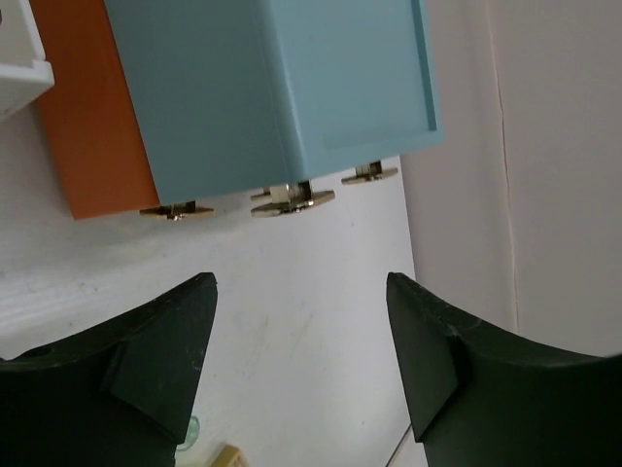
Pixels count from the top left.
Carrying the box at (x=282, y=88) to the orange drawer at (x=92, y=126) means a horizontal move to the left in the frame.
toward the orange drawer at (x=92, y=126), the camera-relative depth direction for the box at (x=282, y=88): farther
